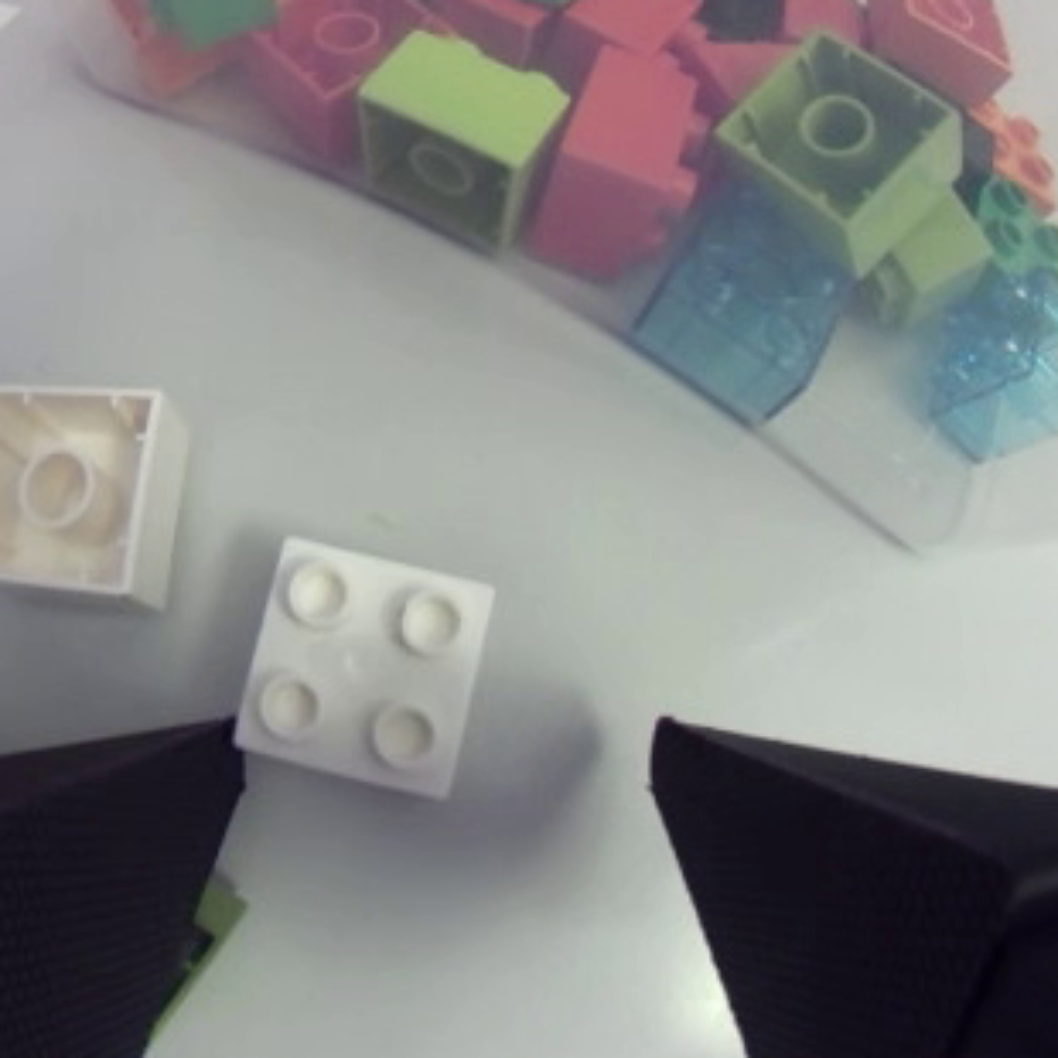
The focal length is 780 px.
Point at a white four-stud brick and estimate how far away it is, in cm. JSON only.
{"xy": [370, 663], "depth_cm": 10.7}
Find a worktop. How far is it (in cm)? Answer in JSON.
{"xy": [831, 697], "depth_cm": 13.1}
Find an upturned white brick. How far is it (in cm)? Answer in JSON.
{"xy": [69, 493], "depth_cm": 10.8}
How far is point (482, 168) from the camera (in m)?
0.113
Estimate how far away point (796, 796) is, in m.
0.070
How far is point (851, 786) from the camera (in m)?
0.063
